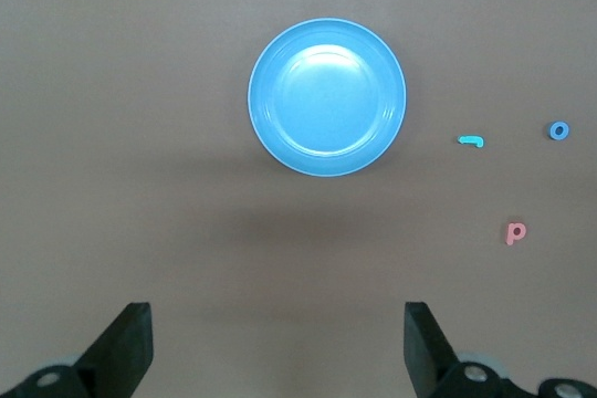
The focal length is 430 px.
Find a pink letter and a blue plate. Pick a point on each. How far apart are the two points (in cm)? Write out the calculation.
Pink letter: pixel (515, 228), depth ~ 59.1 cm
Blue plate: pixel (326, 84), depth ~ 54.6 cm
Difference in the image plane ~ 32.7 cm
Depth difference = 59.1 - 54.6 = 4.5 cm
Total distance = sqrt(difference in the image plane**2 + depth difference**2) = sqrt(32.7**2 + 4.5**2) = 33.0 cm
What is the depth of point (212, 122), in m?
0.562
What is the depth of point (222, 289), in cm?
60.3
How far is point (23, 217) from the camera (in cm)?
58.3
